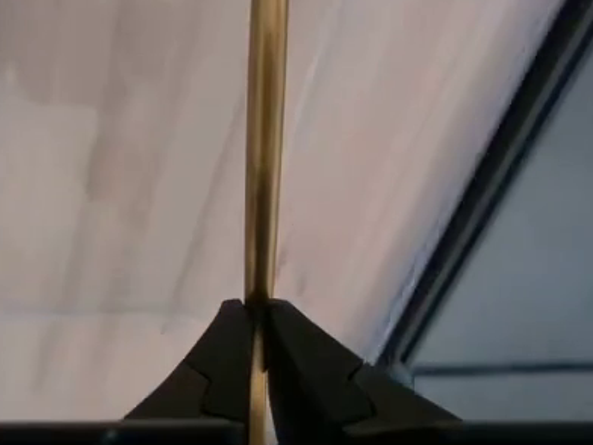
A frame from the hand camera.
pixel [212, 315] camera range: 0.23 m
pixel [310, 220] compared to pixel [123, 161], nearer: Pixel [123, 161]
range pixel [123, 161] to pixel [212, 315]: 0.09 m
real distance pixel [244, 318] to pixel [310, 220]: 0.15 m
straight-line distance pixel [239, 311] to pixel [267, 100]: 0.04 m
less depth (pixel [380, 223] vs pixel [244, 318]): Pixel [244, 318]
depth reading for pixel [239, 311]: 0.10 m
